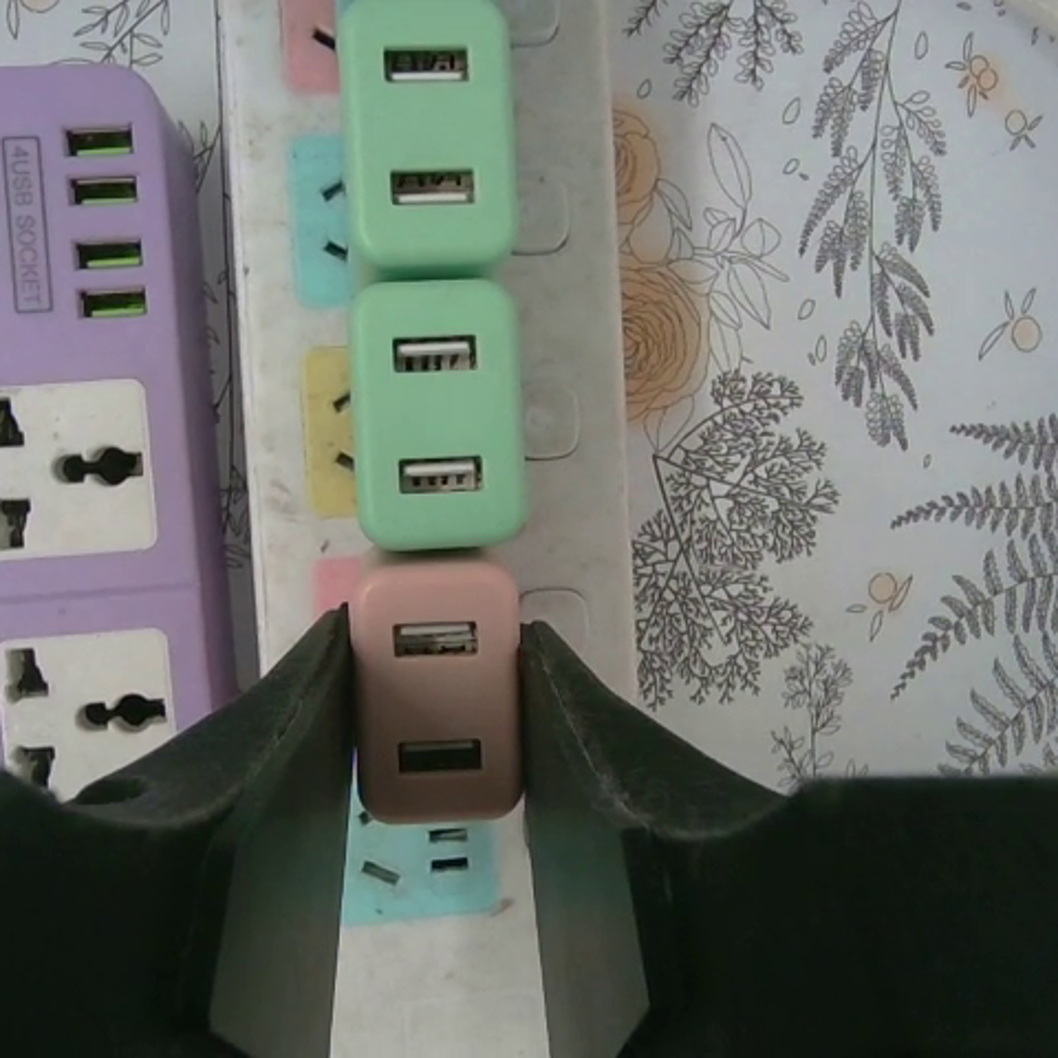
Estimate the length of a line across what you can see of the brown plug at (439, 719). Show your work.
Physical size: about 3.9 cm
Opposite edges: (431, 558), (445, 820)
Apparent size = sqrt((445 - 431)^2 + (820 - 558)^2) = 262 px
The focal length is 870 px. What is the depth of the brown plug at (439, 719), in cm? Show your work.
Distance = focal length * physical size / apparent size = 870 * 3.9 / 262 = 13.0 cm
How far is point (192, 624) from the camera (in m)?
0.173
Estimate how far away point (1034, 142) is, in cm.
21.5
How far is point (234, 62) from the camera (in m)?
0.169
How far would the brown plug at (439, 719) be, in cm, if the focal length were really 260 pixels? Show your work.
Distance = focal length * physical size / apparent size = 260 * 3.9 / 262 = 3.9 cm
